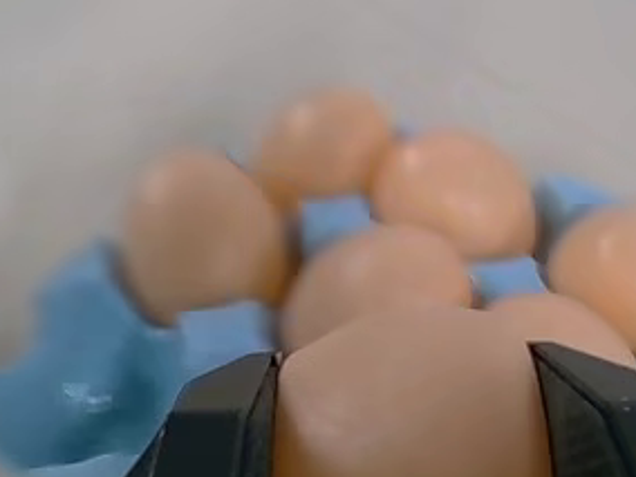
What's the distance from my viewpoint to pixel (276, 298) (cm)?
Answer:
About 21.4 cm from the camera.
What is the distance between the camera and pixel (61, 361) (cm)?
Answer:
21.0 cm from the camera.
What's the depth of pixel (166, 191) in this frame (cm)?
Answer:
21.7 cm, roughly.
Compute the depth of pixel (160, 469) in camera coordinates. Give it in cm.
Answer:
The camera is 6.9 cm from pixel (160, 469).
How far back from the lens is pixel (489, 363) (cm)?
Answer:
About 9.3 cm.
